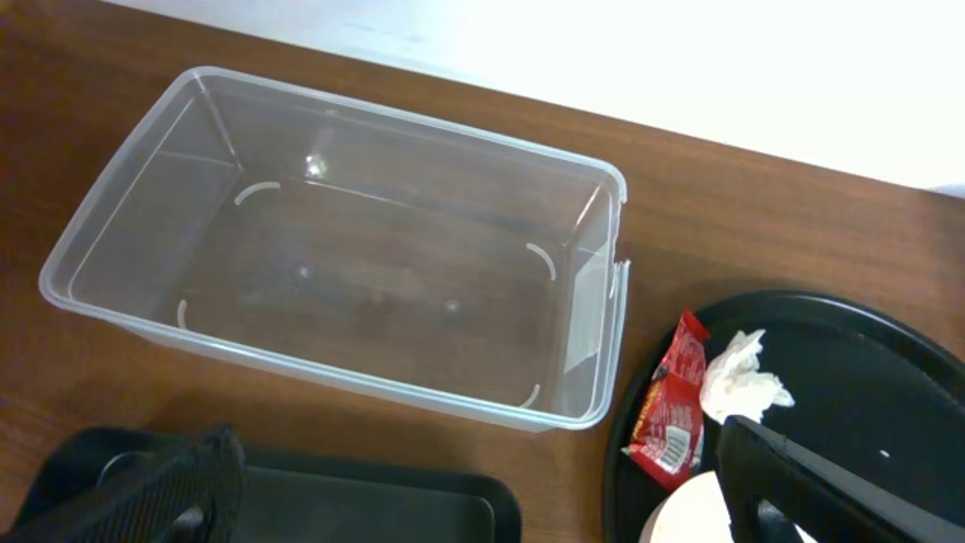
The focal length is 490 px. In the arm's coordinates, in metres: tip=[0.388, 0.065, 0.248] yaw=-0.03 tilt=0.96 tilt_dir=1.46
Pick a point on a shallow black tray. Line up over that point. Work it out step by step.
Shallow black tray: pixel (872, 379)
Where the gripper would land: (436, 509)
Offset right in the picture ~ 0.355 m
Offset up in the picture ~ 0.101 m
Picture right, in the arm's axes = (cos(yaw), sin(yaw)) = (cos(-0.03), sin(-0.03)) = (1.000, -0.030)
Picture up, in the arm's axes = (-sin(yaw), cos(yaw)) = (0.030, 1.000)
Move = offset right * picture right + offset up * picture up = 0.355 * (1.000, -0.030) + 0.101 * (0.030, 1.000) = (0.358, 0.090) m
Goal = tip + move = (0.388, 0.065) + (0.358, 0.090) = (0.746, 0.155) m
Distance to move = sqrt(0.358**2 + 0.090**2) = 0.369 m
Lined up before moving (within 0.02 m)? 0.369 >= 0.02, so no
